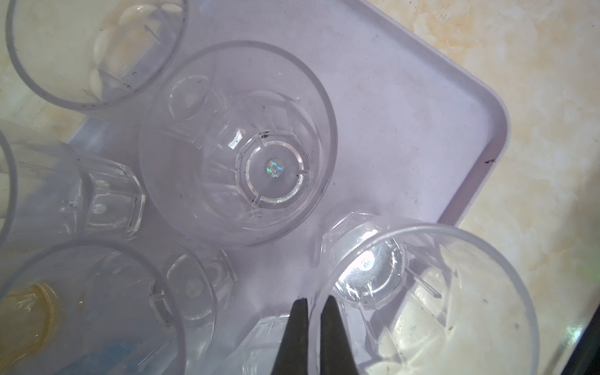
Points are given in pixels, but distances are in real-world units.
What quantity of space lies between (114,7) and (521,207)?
1.231ft

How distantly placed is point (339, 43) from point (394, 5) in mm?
60

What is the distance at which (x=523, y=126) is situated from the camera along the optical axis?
0.178 meters

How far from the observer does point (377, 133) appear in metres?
0.183

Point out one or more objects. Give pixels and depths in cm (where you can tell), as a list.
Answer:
- tray [390,124]: 18.3 cm
- clear ribbed glass [445,329]

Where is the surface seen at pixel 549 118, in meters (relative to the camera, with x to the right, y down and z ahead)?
(0.200, -0.051, 0.177)

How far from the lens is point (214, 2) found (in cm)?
20.2

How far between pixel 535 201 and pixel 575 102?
3.31 inches

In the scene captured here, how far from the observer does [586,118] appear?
17.5 cm

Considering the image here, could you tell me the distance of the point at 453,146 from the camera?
0.178 meters

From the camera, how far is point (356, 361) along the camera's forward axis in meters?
0.109

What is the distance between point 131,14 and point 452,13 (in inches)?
10.99

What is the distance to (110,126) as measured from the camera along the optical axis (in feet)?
0.655

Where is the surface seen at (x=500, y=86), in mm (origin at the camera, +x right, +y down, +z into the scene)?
(164, -77, 182)

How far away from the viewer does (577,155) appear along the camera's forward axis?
174mm
